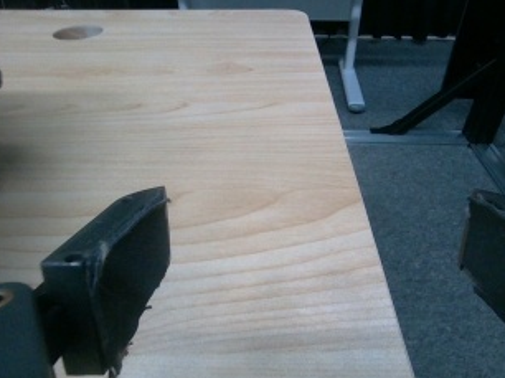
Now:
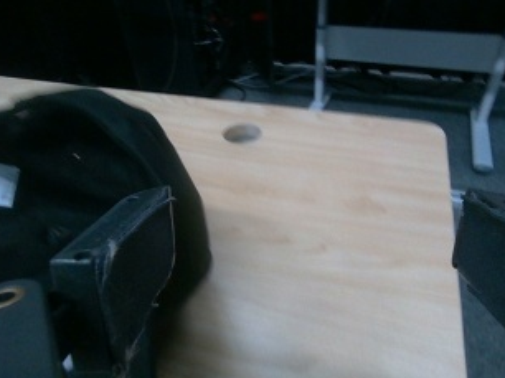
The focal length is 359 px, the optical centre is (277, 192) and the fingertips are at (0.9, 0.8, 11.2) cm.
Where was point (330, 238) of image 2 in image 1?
[192, 97]
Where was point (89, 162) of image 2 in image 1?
out of view
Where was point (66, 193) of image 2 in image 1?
out of view
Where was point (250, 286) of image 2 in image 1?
[91, 149]
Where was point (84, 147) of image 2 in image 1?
out of view
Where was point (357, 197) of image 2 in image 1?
[220, 63]
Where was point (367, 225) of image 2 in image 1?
[233, 82]
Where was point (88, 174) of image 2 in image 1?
out of view
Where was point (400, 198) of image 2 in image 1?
[267, 60]
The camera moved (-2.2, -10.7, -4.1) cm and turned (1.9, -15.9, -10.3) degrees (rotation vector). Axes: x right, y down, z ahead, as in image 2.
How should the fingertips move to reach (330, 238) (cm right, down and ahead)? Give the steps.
Match in image 1: (192, 97)
Lens distortion: small
Without the rotation = (192, 97) rotated by (-1.9, 15.9, 10.3) degrees = (310, 107)
Shift in y = 107 − 238 = -131 px
Pixels from centre = 107 − 192 = -85 px
Depth = (focal length × move down − pixels from centre × move ahead) ÷ shift = (359 × (-10.7) − (-85) × (-4.1)) ÷ (-131) = (-3841.3 − 348.5) ÷ (-131) = -4189.8 ÷ (-131) = 32.0 cm
Right of the camera = (x − centre x) × depth ÷ focal length = (330 − 277) × 32.0 ÷ 359 = 4.7 cm
Down from the camera = (y − centre y) × depth ÷ focal length = (238 − 192) × 32.0 ÷ 359 = 4.1 cm
Offset = (right, down, depth) − fingertips = (4.7, 4.1, 32.0) − (0.9, 0.8, 11.2) = (3.8, 3.3, 20.8) cm
Between the fingers? no
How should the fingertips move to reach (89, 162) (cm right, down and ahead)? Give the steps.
Match in image 1: out of view, so can't triangulate
Depth ≈ 26.7 cm
Right of the camera = (x − centre x) × depth ÷ focal length = (89 − 277) × 26.7 ÷ 359 = -14.0 cm
Down from the camera = (y − centre y) × depth ÷ focal length = (162 − 192) × 26.7 ÷ 359 = -2.2 cm
Offset = (right, down, depth) − fingertips = (-14.0, -2.2, 26.7) − (0.9, 0.8, 11.2) = (-14.9, -3.0, 15.5) cm
Between the fingers? no
